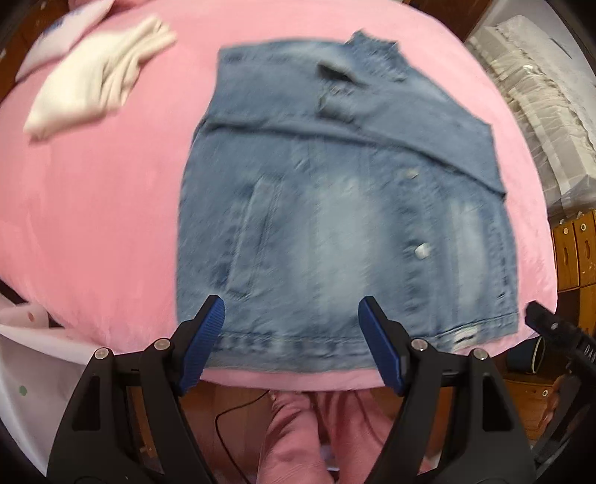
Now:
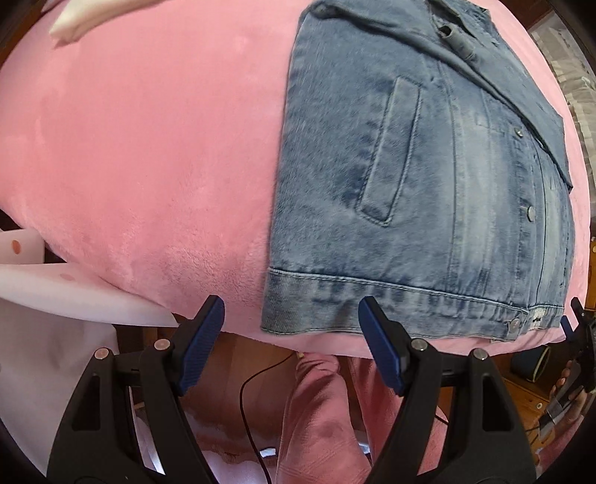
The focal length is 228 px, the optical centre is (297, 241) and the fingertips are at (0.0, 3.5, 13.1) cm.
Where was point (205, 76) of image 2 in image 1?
[130, 205]
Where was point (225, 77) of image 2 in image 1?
[142, 206]
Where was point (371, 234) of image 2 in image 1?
[237, 305]
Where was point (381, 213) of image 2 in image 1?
[242, 291]
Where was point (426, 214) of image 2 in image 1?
[281, 285]
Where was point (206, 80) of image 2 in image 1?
[131, 209]
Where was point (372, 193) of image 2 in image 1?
[234, 279]
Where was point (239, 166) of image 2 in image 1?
[156, 274]
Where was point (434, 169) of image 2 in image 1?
[287, 250]
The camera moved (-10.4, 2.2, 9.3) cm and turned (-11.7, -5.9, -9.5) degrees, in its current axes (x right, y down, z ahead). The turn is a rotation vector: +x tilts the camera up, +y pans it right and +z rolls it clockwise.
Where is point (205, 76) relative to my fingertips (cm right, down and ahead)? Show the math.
Match in image 1: (130, 205)
Lens distortion: too large to triangulate
Estimated depth ≈ 17.5 cm
Right of the camera ≈ -9.5 cm
Down from the camera ≈ -17.0 cm
Offset = (right, down, depth) − fingertips = (-9.5, -17.0, 17.5) − (0.0, 3.5, 13.1) = (-9.5, -20.5, 4.4) cm
Between the fingers? no
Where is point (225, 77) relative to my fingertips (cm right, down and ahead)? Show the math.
Match in image 1: (142, 206)
Lens distortion: too large to triangulate
Estimated depth ≈ 17.5 cm
Right of the camera ≈ -7.1 cm
Down from the camera ≈ -16.3 cm
Offset = (right, down, depth) − fingertips = (-7.1, -16.3, 17.5) − (0.0, 3.5, 13.1) = (-7.1, -19.8, 4.4) cm
Between the fingers? no
